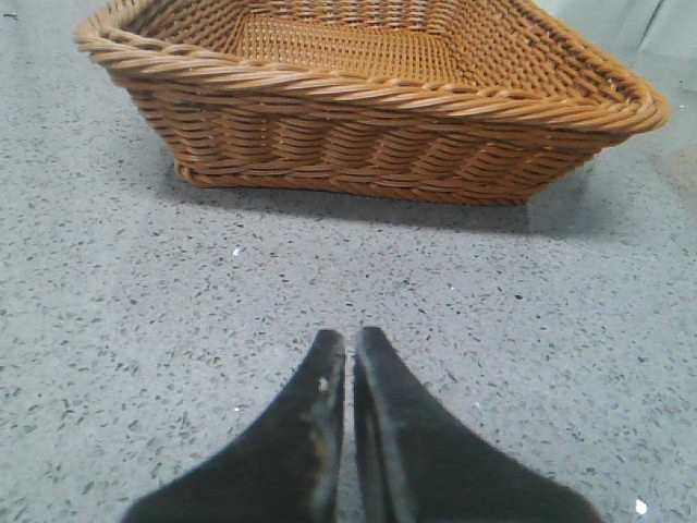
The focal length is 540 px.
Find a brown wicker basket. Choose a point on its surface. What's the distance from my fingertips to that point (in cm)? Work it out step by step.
Where the fingertips would meet: pixel (347, 392), depth ~ 11.6 cm
Brown wicker basket: pixel (439, 100), depth ~ 19.5 cm
Ahead = object depth - fingertip depth = 19.5 - 11.6 = 7.9 cm
Right of the fingertips ~ 3.3 cm
Down from the fingertips ~ -8.3 cm
Total distance = sqrt(ahead**2 + right**2 + down**2) = sqrt(7.9**2 + 3.3**2 + (-8.3)**2) = 11.9 cm
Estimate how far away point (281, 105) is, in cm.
20.0
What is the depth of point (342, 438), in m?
0.091
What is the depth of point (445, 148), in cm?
22.6
